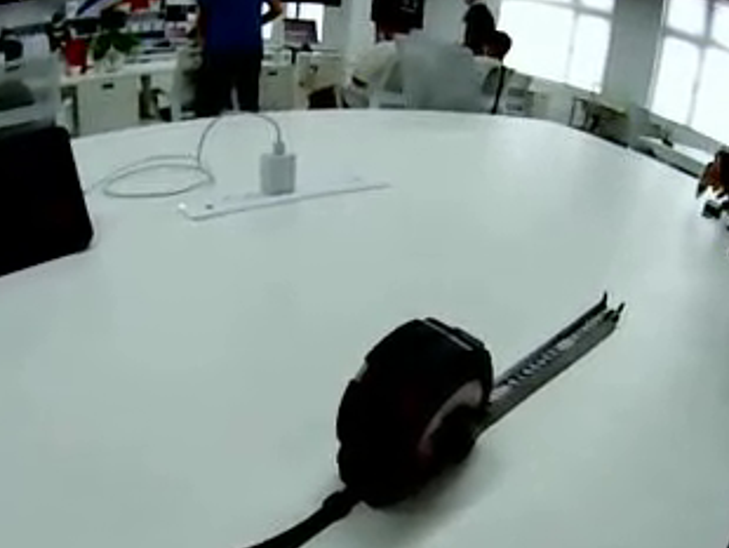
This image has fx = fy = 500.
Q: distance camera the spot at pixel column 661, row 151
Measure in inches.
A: Roughly 118.1 inches from the viewpoint.
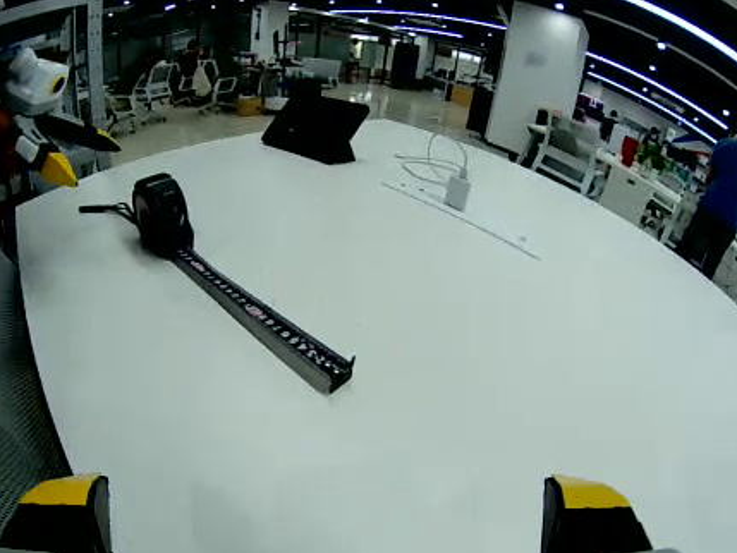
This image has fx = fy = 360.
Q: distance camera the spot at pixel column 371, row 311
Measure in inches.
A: Roughly 13.5 inches from the viewpoint.
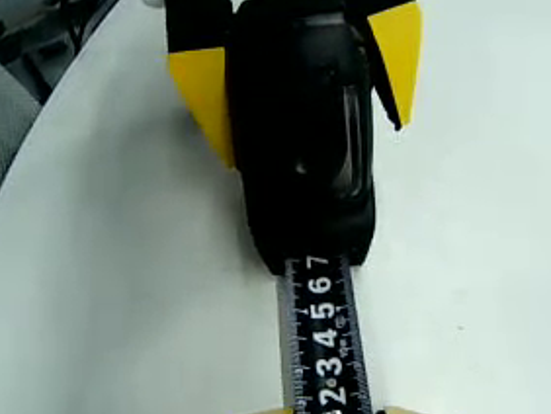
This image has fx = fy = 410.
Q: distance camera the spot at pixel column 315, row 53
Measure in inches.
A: Roughly 4.4 inches from the viewpoint.
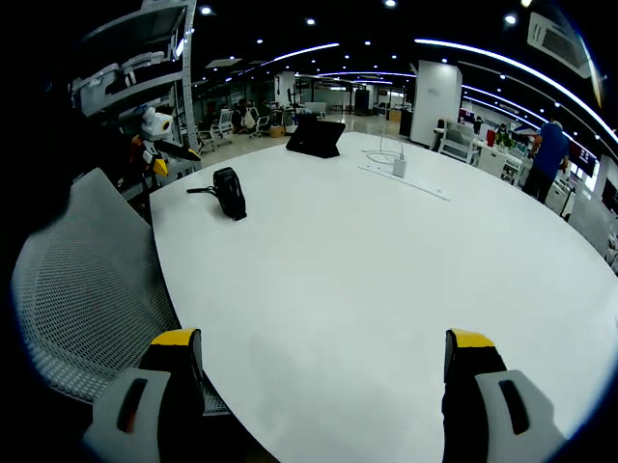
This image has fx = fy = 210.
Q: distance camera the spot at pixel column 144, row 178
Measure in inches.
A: Roughly 31.2 inches from the viewpoint.
